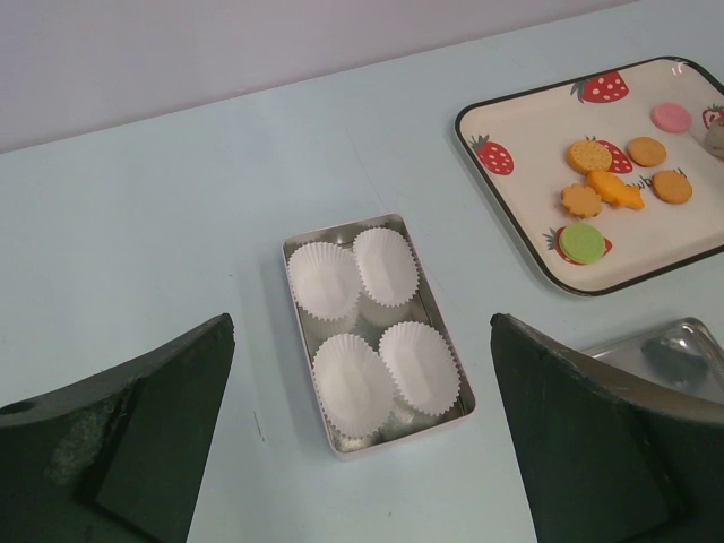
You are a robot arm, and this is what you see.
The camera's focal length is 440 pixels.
Tell me the distance from the viewpoint to the pink disc located at <670, 114>. A rough figure will do.
Answer: 533 mm
what is distance of the green disc located at <582, 241> to the camera
A rough figure will do.
Answer: 441 mm
How do the point at <191, 125> and the point at <479, 405> compare, which is closer to the camera?
Answer: the point at <479, 405>
distance from camera to the point at <287, 68>? A rough figure will do.
Answer: 537 mm
